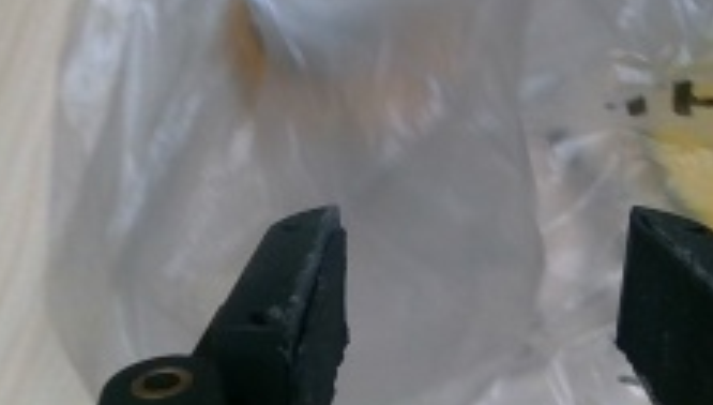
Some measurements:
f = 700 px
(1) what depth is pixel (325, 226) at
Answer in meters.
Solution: Somewhere near 0.099 m.
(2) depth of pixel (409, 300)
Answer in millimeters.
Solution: Approximately 253 mm.
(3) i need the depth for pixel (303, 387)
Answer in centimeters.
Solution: Roughly 7.7 cm from the viewpoint.
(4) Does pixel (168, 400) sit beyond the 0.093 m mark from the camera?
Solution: no
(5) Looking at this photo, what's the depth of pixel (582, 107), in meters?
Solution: The camera is 0.275 m from pixel (582, 107).
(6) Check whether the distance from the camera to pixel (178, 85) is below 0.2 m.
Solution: no
